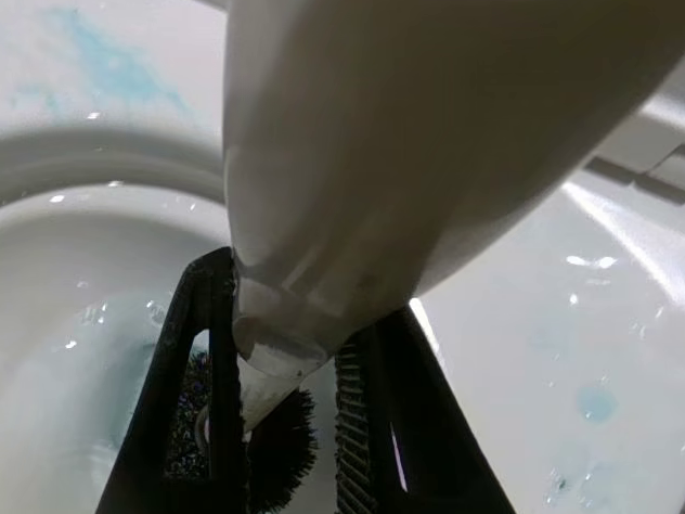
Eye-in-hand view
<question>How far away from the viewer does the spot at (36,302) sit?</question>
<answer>About 35.1 cm</answer>
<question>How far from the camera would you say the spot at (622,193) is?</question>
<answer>About 26.9 cm</answer>
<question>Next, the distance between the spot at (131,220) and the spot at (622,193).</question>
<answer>About 20.4 cm</answer>
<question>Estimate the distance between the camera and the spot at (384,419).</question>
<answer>About 9.0 cm</answer>
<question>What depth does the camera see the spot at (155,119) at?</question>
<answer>About 25.9 cm</answer>
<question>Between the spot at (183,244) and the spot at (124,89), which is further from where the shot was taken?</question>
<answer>The spot at (183,244)</answer>
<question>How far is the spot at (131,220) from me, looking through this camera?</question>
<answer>About 32.2 cm</answer>
